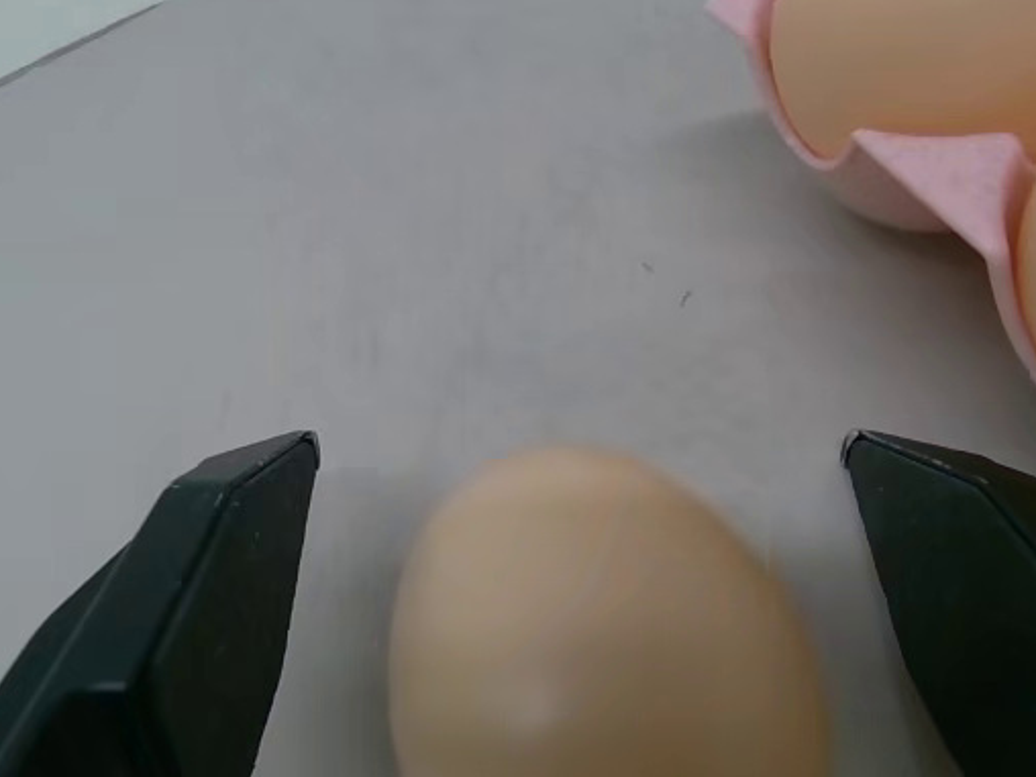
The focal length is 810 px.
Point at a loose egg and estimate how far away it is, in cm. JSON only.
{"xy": [608, 674], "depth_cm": 6.9}
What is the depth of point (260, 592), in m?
0.080
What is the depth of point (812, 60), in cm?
9.8
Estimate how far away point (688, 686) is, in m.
0.070
